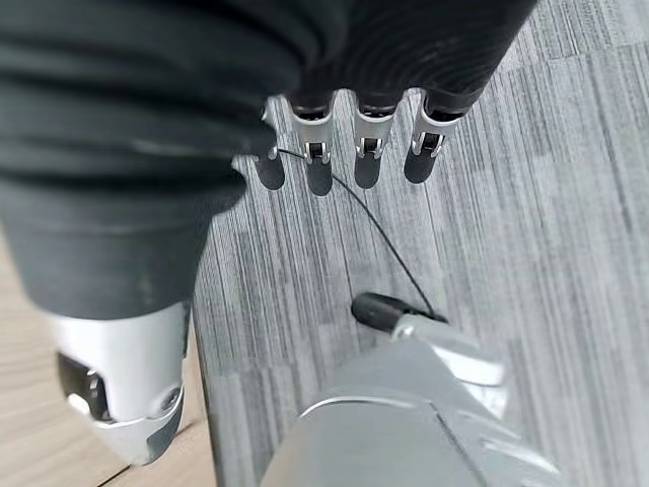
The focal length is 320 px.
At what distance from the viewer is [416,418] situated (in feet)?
0.517

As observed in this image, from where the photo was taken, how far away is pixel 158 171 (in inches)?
1.96

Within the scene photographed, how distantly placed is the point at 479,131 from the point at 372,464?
62.4 cm

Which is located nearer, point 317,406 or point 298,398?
point 317,406

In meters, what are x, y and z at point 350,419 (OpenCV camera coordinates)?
(0.020, 0.078, 0.156)

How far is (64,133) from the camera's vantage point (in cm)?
4.2

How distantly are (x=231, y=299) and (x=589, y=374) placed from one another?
0.632m

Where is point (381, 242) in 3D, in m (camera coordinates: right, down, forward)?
(0.135, -0.029, 0.590)

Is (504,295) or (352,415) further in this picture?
(504,295)

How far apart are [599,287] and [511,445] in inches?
21.73

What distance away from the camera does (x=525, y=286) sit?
1.811ft

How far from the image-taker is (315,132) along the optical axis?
5.87 inches

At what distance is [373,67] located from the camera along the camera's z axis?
0.240ft

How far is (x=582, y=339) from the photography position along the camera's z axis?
0.532 m

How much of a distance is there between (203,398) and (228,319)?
152 millimetres

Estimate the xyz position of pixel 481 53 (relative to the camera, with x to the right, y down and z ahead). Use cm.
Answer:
(3.7, -4.4, 6.8)

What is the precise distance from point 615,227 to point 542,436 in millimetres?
373

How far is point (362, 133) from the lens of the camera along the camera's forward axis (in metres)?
0.164

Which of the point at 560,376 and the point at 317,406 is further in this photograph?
the point at 560,376

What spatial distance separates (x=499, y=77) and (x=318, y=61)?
687 mm

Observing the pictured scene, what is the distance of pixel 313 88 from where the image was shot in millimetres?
83
